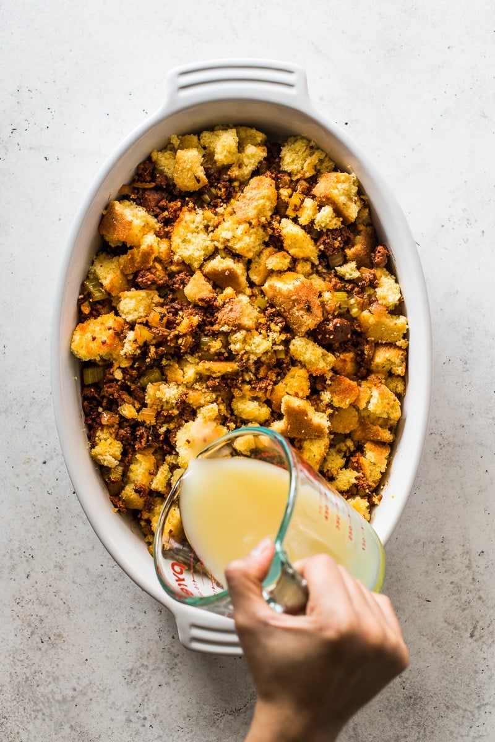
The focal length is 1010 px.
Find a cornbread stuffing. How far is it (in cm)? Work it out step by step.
Pixel: (241, 316)
Edge pixels: (178, 530), (261, 132)
Size in pixels = √((261 − 178)² + (530 − 132)²) = 407 px
Physical size ≈ 24.1 cm
Distance = focal length × physical size ÷ size in pixels = 1010 × 24.1 ÷ 407 = 59.8 cm
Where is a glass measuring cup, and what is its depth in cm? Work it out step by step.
Pixel: (247, 518)
Edge pixels: (158, 520), (369, 524)
Size in pixels = √((369 − 158)² + (524 − 520)²) = 211 px
Physical size ≈ 11.7 cm
Distance = focal length × physical size ÷ size in pixels = 1010 × 11.7 ÷ 211 = 56.0 cm
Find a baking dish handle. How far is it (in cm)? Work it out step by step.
Pixel: (236, 83)
Edge pixels: (166, 85), (305, 81)
Size in pixels = √((305 − 166)² + (85 − 81)²) = 139 px
Physical size ≈ 8.1 cm
Distance = focal length × physical size ÷ size in pixels = 1010 × 8.1 ÷ 139 = 58.9 cm
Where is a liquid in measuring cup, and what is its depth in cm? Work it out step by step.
Pixel: (260, 512)
Edge pixels: (181, 492), (382, 548)
Size in pixels = √((382 − 181)² + (548 − 492)²) = 209 px
Physical size ≈ 11.5 cm
Distance = focal length × physical size ÷ size in pixels = 1010 × 11.5 ÷ 209 = 55.6 cm
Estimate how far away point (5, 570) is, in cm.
67.5
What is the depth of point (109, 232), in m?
0.59
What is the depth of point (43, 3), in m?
0.66
